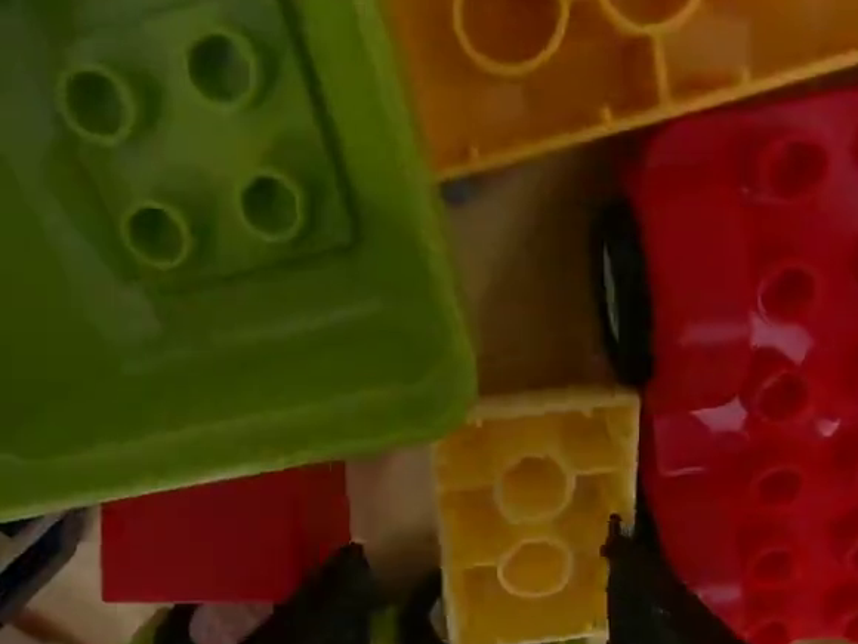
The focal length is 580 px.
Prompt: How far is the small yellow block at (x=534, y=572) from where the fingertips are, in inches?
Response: 0.3 in

